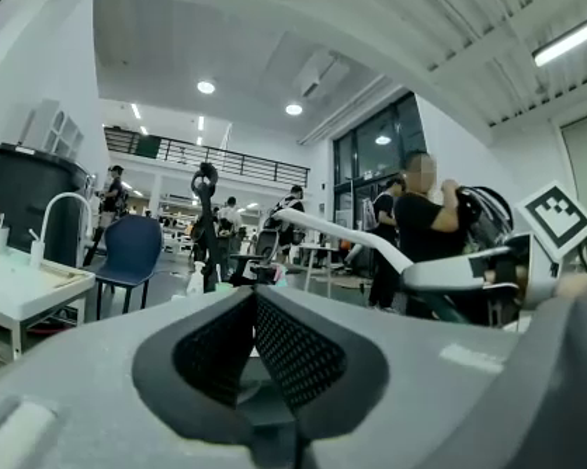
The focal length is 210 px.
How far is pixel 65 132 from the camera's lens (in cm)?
130.1

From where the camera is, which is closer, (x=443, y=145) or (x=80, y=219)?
(x=80, y=219)

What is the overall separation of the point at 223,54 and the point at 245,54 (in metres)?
0.446

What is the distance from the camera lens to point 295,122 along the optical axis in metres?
5.453

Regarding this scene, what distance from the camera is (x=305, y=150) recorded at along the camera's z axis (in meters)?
6.259

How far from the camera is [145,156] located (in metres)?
4.091

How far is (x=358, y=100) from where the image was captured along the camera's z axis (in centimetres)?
428.0

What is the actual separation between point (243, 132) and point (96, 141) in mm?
3859

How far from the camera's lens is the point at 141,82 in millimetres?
3410

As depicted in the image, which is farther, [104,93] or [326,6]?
[104,93]

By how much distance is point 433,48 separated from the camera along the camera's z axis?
1268 mm

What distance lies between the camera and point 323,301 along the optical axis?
0.101 metres

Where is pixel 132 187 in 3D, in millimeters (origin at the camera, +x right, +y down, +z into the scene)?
(-3782, -959, 4054)

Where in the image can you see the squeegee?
(372, 245)

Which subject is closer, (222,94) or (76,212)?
(76,212)

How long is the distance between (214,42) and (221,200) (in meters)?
3.698

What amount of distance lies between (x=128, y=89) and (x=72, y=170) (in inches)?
212.23

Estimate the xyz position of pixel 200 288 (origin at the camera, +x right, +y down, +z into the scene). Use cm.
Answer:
(-32.0, 20.2, 71.3)
